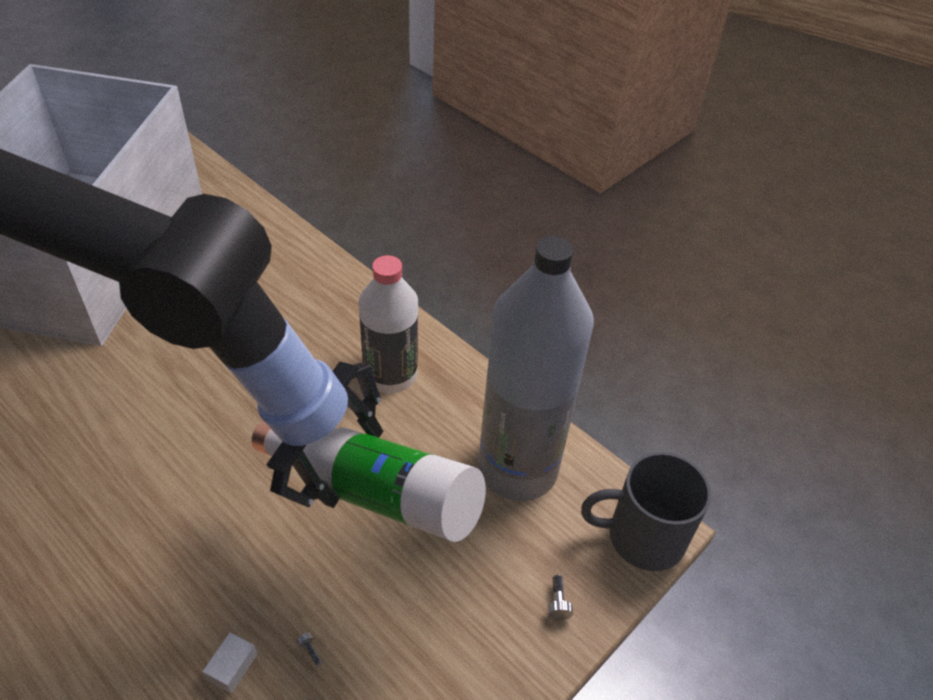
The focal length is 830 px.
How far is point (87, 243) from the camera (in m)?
0.528
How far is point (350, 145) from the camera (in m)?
2.486
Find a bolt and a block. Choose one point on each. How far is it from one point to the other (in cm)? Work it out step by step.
Bolt: at (307, 644), depth ≈ 74.9 cm
Block: at (230, 663), depth ≈ 72.4 cm
Offset in the image plane ≈ 6.3 cm
Depth offset = 74.9 - 72.4 = 2.5 cm
Distance = sqrt(offset in the image plane^2 + depth offset^2) = sqrt(6.3^2 + 2.5^2) = 6.8 cm
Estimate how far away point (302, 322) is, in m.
1.026
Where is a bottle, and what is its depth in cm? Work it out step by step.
Position in the image: (533, 375)
Edges: (488, 363), (581, 373)
Size in the image = sqrt((581 - 488)^2 + (373 - 363)^2) = 94 px
Actual size ≈ 8.3 cm
Depth = focal length * actual size / size in the image = 830 * 8.3 / 94 = 73.3 cm
